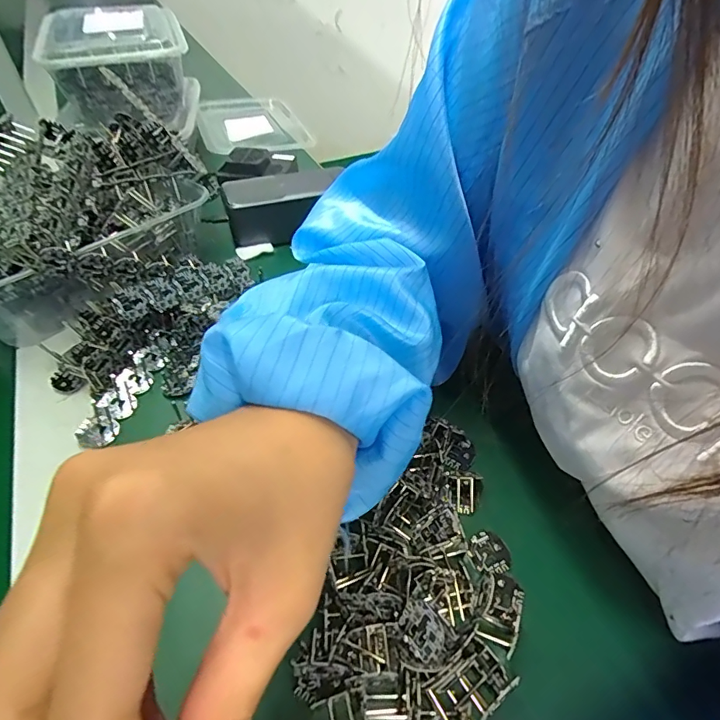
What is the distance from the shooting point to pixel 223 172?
1.715ft

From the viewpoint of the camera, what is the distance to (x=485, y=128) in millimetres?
217

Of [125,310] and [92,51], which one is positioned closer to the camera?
[125,310]

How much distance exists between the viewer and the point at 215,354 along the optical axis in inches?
6.70

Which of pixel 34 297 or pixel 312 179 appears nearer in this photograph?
pixel 34 297

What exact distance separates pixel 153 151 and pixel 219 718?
17.47 inches

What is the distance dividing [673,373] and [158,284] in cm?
33.5

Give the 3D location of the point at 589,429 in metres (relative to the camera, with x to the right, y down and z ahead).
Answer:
(0.102, 0.031, 0.199)

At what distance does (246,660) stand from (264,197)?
414 mm

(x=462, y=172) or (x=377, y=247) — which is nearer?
(x=462, y=172)

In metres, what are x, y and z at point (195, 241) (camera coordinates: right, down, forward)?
(-0.157, -0.114, 0.456)

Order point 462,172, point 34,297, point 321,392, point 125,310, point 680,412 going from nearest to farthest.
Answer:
1. point 321,392
2. point 680,412
3. point 462,172
4. point 125,310
5. point 34,297

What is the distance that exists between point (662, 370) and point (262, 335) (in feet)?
0.490

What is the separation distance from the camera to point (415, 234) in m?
0.265

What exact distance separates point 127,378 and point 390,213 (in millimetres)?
223

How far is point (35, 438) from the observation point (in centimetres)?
31.6

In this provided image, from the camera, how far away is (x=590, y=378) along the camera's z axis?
0.635ft

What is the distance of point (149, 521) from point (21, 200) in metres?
0.349

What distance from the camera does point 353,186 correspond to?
0.995 ft

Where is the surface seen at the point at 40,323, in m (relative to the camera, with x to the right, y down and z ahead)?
(-0.252, -0.029, 0.382)

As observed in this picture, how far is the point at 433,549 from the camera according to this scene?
25.4 centimetres

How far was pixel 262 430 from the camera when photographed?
143 millimetres

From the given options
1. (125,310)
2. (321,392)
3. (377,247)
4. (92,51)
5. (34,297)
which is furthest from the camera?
(92,51)
